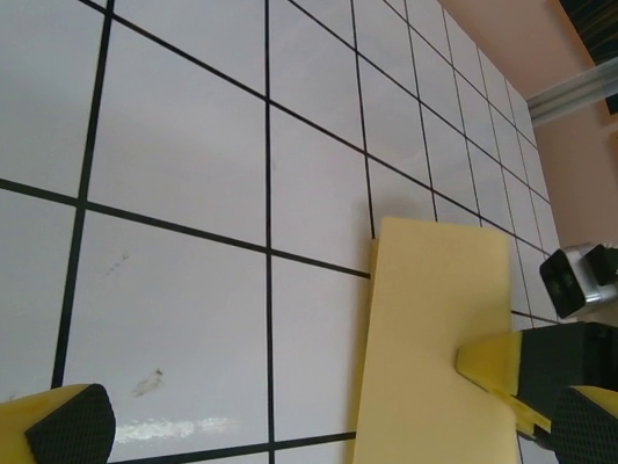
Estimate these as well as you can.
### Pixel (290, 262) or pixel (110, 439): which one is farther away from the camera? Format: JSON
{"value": "pixel (290, 262)"}

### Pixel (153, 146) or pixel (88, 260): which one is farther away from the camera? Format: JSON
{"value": "pixel (153, 146)"}

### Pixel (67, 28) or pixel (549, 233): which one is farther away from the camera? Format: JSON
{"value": "pixel (549, 233)"}

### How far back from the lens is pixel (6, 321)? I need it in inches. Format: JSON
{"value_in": 6.3}

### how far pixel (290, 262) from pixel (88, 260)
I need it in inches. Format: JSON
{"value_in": 4.4}

